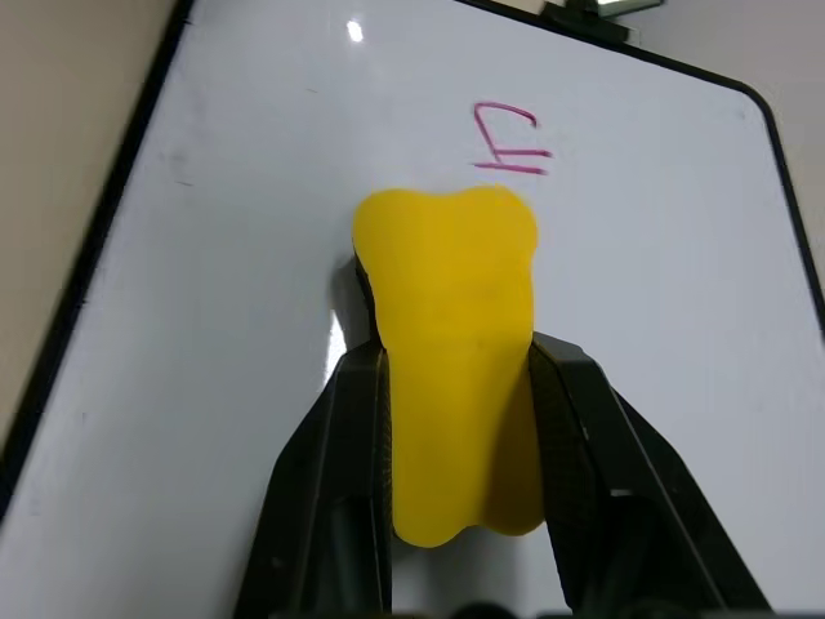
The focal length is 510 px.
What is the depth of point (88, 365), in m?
0.094
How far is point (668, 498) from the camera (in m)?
0.062
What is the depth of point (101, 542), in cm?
8.6
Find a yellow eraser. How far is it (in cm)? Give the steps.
Position in the image: (445, 258)
Opposite edges: (444, 195), (454, 534)
Apparent size = sqrt((454 - 444)**2 + (534 - 195)**2) = 339 px
True size ~ 6.4 cm
Depth = focal length * true size / apparent size = 510 * 6.4 / 339 = 9.6 cm
